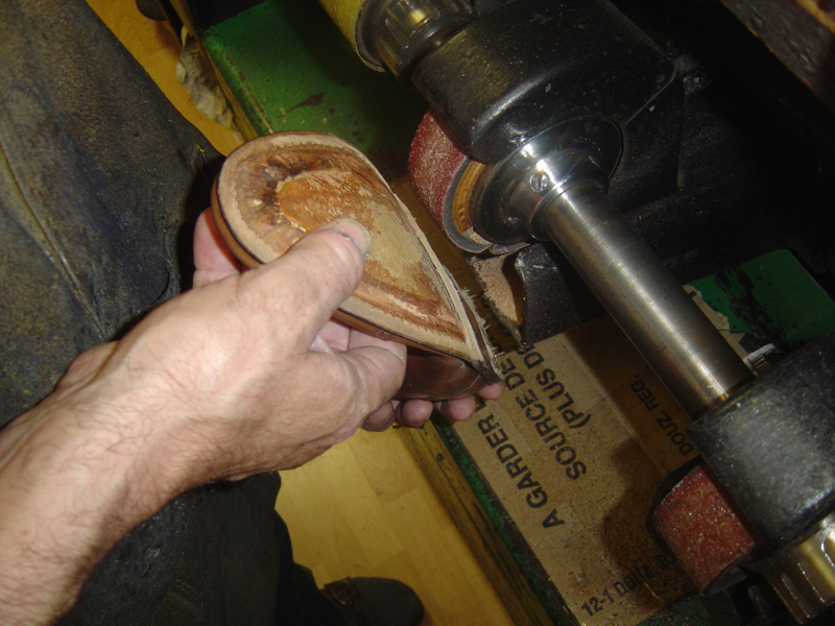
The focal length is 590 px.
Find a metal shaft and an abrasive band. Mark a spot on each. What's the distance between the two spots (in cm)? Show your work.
Metal shaft: pixel (643, 297), depth ≈ 29.0 cm
Abrasive band: pixel (445, 183), depth ≈ 33.6 cm
Offset across the image ≈ 11.5 cm
Depth offset = 33.6 − 29.0 = 4.6 cm
Straight-line distance = √(offset across the image² + depth offset²) = √(11.5² + 4.6²) = 12.4 cm
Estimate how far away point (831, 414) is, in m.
0.227
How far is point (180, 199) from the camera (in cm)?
35.8
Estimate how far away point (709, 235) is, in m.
0.392
